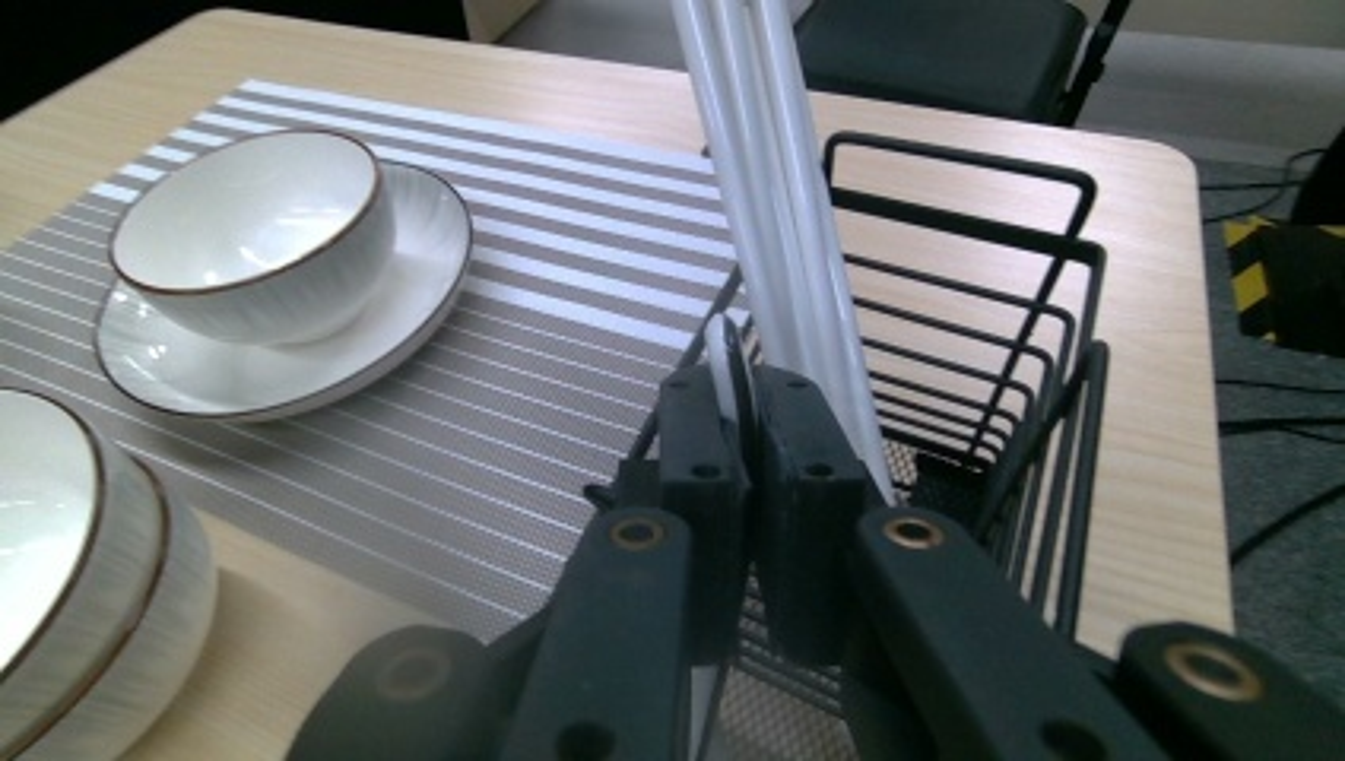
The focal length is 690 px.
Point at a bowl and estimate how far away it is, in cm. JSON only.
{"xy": [255, 239], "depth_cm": 33.4}
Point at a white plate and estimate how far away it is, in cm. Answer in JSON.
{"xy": [195, 375], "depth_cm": 32.9}
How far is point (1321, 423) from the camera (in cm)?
101.0
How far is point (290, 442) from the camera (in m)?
0.312
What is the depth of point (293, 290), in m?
0.281
